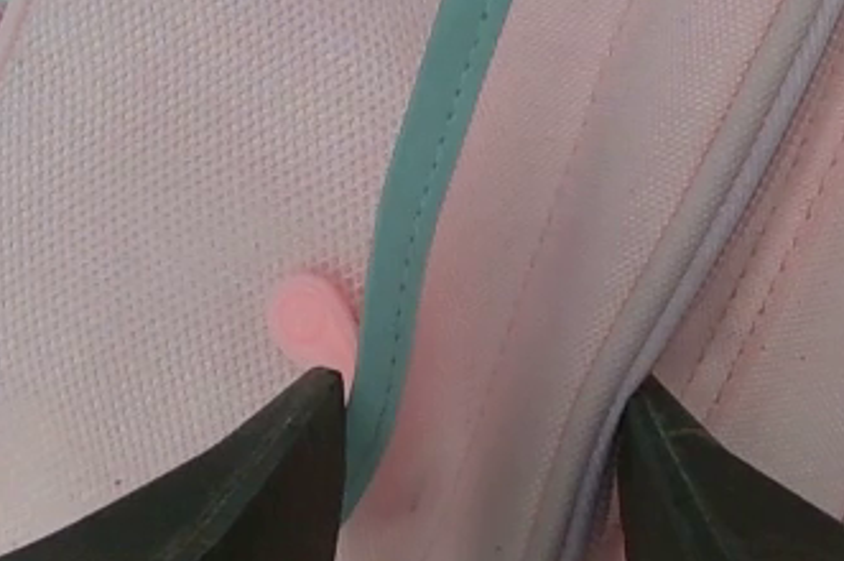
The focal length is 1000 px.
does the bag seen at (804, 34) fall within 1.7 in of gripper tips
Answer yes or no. No
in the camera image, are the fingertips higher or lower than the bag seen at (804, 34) Lower
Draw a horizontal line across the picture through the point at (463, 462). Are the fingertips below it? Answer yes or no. No
